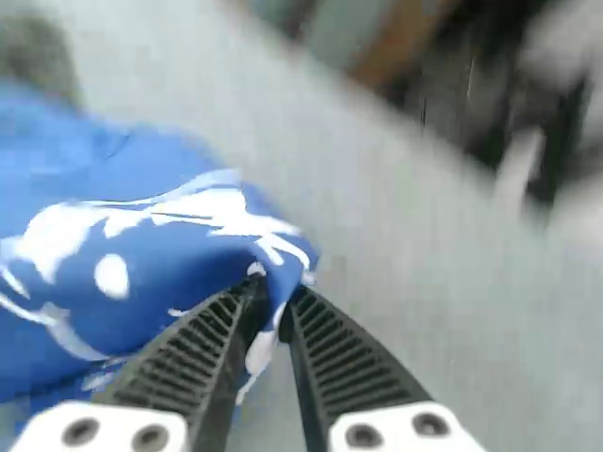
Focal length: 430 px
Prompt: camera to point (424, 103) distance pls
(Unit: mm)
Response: 1368

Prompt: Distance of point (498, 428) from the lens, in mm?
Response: 334

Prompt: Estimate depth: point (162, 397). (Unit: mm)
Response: 82

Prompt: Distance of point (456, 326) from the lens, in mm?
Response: 350

